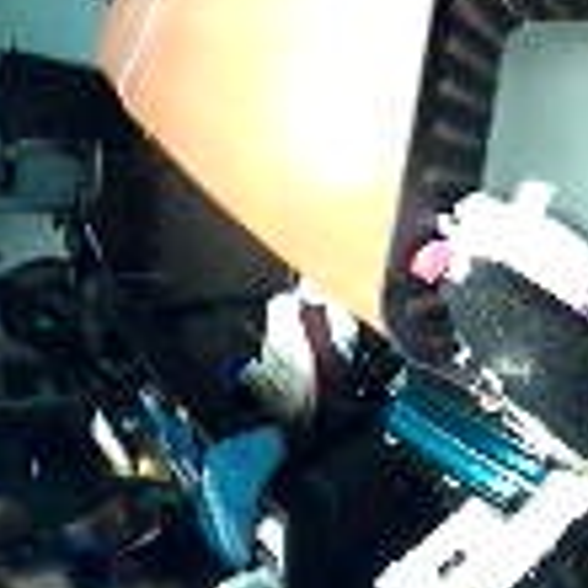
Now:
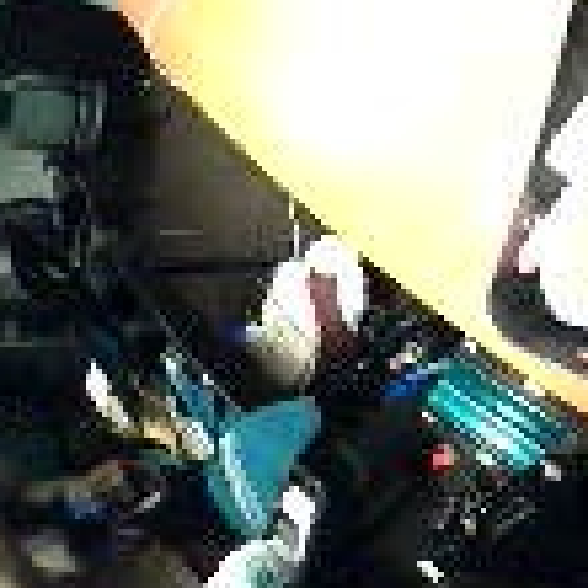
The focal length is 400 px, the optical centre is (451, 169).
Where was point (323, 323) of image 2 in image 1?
[318, 352]
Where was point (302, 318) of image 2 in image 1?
[297, 349]
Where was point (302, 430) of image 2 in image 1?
[259, 459]
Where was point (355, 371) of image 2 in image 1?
[355, 397]
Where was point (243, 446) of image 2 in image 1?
[218, 479]
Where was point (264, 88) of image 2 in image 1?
[217, 124]
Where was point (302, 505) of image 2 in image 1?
[277, 535]
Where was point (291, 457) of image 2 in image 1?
[255, 487]
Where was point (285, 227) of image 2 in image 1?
[284, 261]
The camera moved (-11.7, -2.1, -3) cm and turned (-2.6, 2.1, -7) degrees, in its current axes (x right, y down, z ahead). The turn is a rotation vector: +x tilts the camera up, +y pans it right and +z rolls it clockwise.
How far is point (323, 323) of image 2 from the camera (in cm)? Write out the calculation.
In image 1: (318, 352)
Lens distortion: too large to triangulate
Depth by eye ≈ 113.0 cm
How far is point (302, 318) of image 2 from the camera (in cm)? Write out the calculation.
In image 1: (297, 349)
Lens distortion: too large to triangulate
Depth by eye ≈ 115.0 cm
